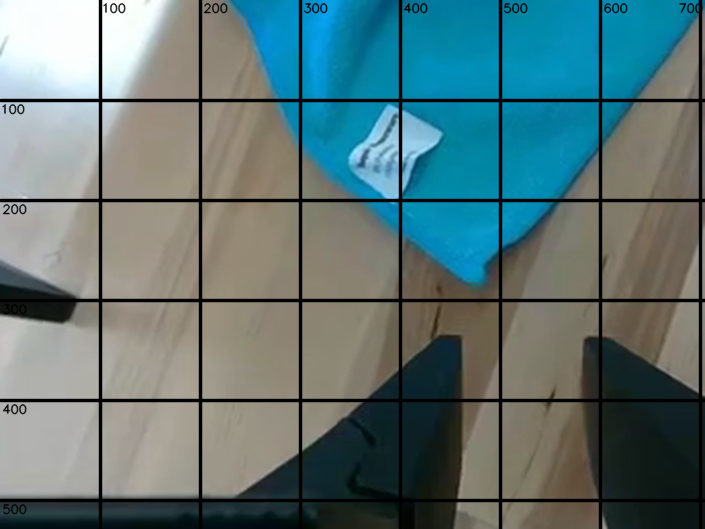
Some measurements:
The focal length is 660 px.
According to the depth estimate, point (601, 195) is 19.4cm from the camera.
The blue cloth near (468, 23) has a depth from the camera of 22.0cm.
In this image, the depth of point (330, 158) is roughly 22.9cm.
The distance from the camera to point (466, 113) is 21.3cm.
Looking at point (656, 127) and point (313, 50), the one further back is point (313, 50).
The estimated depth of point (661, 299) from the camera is 18.1cm.
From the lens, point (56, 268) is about 28.0cm away.
